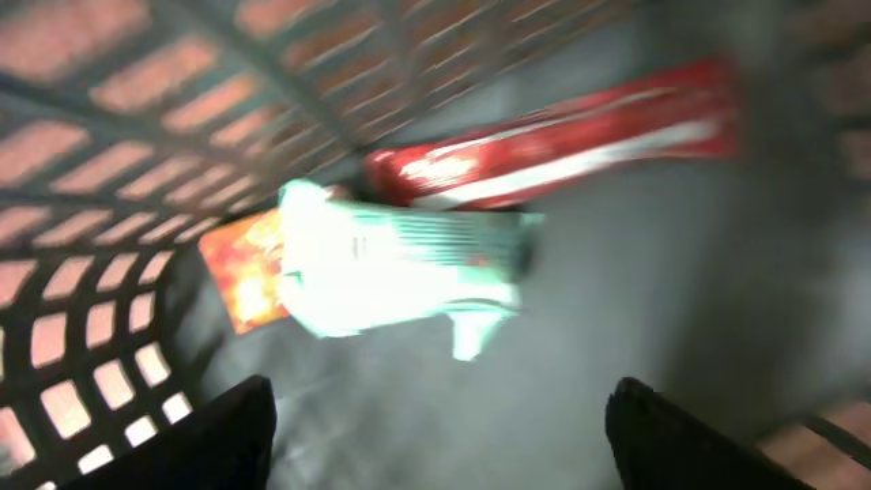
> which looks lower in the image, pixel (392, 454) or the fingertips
Pixel (392, 454)
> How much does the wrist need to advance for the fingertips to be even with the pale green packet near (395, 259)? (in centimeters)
Approx. 9.6cm
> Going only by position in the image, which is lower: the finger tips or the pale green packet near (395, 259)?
The finger tips
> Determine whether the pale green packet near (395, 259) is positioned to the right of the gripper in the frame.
No
